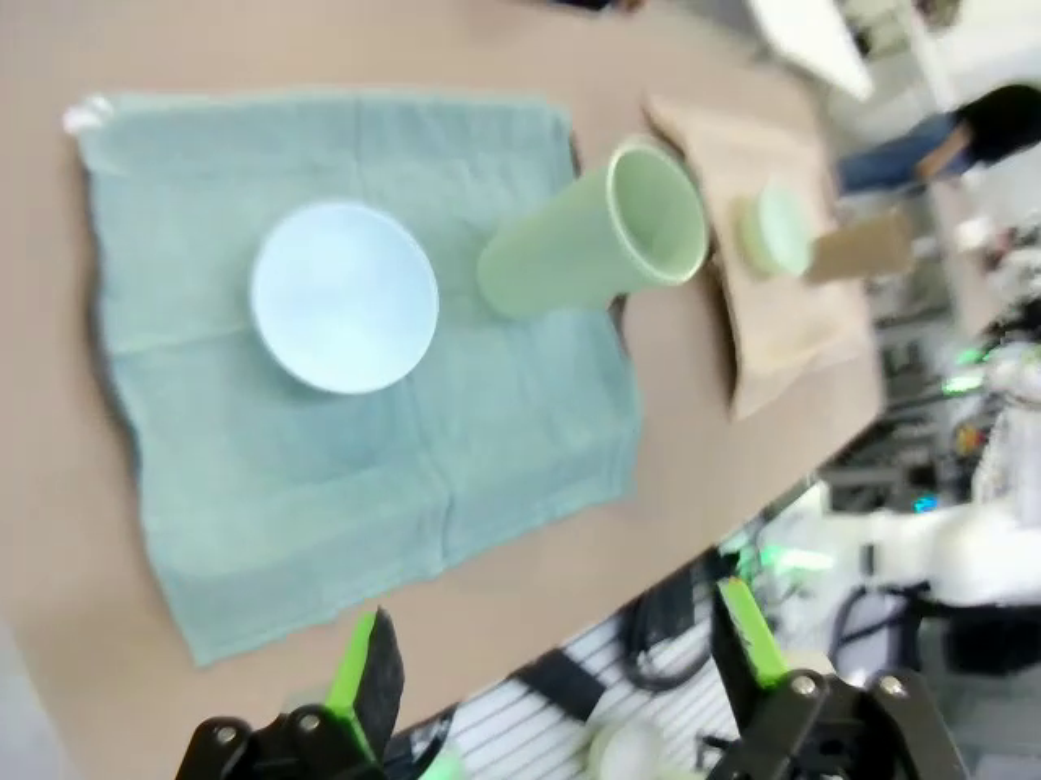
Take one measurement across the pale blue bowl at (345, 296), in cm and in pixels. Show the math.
True span ≈ 11.8 cm
Edge pixels: (249, 297), (438, 297)
Span in pixels = 438 - 249 = 189 px
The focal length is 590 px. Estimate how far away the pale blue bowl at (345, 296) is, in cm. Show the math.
Distance from the camera = focal length * true span / span in pixels = 590 * 11.8 / 189 = 36.8 cm
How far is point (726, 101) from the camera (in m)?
0.73
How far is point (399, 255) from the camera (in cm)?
36.3
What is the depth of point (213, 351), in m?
0.33
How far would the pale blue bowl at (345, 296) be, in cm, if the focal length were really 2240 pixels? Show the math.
Distance from the camera = focal length * true span / span in pixels = 2240 * 11.8 / 189 = 139.9 cm
